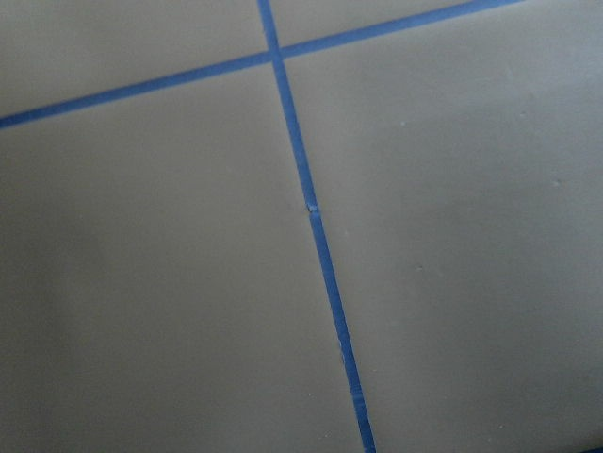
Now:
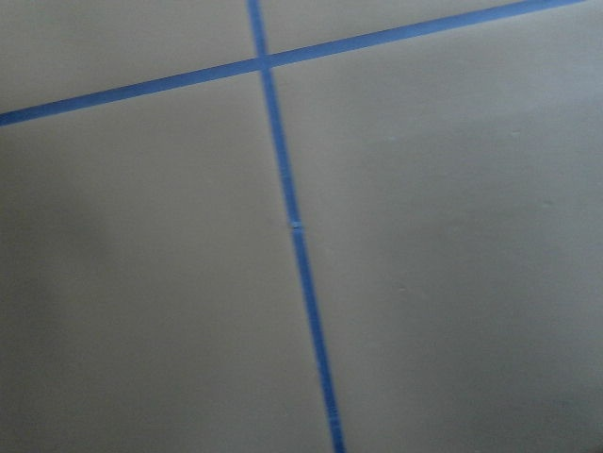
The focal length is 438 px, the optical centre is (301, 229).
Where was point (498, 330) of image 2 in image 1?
[514, 303]
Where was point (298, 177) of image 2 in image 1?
[313, 163]
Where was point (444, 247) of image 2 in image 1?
[457, 225]
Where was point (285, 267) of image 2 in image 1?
[305, 251]
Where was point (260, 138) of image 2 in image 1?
[275, 126]
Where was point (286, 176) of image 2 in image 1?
[302, 163]
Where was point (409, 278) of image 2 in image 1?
[425, 256]
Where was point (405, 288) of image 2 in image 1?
[422, 266]
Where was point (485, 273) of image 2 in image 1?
[498, 248]
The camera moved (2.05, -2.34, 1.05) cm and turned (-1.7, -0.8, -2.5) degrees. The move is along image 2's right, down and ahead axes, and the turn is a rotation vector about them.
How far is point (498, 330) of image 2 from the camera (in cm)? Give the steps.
Match in image 1: (514, 303)
Lens distortion: small
With the camera's turn undone = (514, 303) rotated by (1.7, 0.8, 2.5) degrees = (517, 300)
Parallax in y = 300 - 330 = -30 px
Pixels from centre = 300 - 229 = 71 px
Depth = (focal length * move down - pixels from centre * move ahead) / parallax = (438 * (-2.34) - 71 * 1.05) / (-30) = (-1024.92 - 74.55) / (-30) = -1099.47 / (-30) = 36.6 cm
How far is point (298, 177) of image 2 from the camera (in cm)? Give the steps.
Match in image 1: (313, 163)
Lens distortion: small
With the camera's turn undone = (313, 163) rotated by (1.7, 0.8, 2.5) degrees = (322, 150)
Parallax in y = 150 - 177 = -27 px
Pixels from centre = 150 - 229 = -79 px
Depth = (focal length * move down - pixels from centre * move ahead) / parallax = (438 * (-2.34) - (-79) * 1.05) / (-27) = (-1024.92 - (-82.95)) / (-27) = -941.97 / (-27) = 34.9 cm
